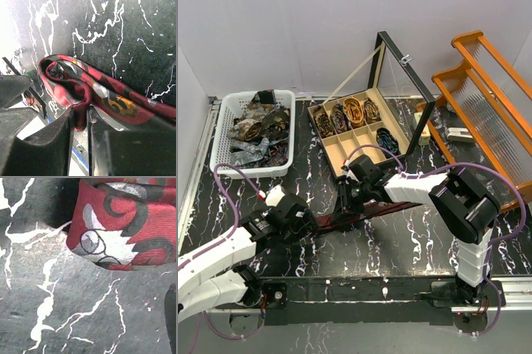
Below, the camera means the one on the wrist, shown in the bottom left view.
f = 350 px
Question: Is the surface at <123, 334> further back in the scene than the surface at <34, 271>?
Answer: Yes

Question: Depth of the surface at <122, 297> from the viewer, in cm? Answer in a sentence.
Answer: Seen from the camera, the surface at <122, 297> lies at a depth of 22.0 cm.

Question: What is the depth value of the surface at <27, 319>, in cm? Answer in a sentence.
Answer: Judging by eye, the surface at <27, 319> is 19.8 cm from the camera.

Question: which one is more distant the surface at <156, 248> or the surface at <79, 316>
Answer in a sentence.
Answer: Between the surface at <156, 248> and the surface at <79, 316>, the object deeper in the scene is the surface at <79, 316>.

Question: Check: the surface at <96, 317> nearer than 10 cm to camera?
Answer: No

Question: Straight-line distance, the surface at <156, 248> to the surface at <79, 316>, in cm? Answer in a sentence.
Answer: Going straight from the surface at <156, 248> to the surface at <79, 316> covers 7.2 cm.

